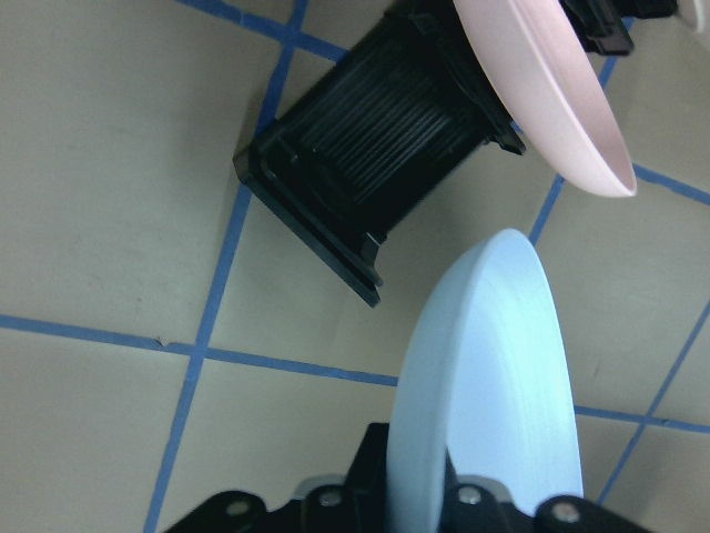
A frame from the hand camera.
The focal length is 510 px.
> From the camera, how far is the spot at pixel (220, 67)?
32.4 centimeters, roughly.
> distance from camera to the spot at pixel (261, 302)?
I'd say 39.1 centimeters.
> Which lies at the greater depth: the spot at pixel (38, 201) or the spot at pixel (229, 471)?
The spot at pixel (229, 471) is further away.
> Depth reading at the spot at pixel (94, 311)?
The spot at pixel (94, 311) sits about 35.8 centimeters away.
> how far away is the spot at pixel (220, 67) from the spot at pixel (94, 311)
Just about 18.7 centimeters.
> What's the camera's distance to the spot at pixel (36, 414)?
37.3 centimeters or so.
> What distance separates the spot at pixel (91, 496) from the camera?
Around 41.1 centimeters.
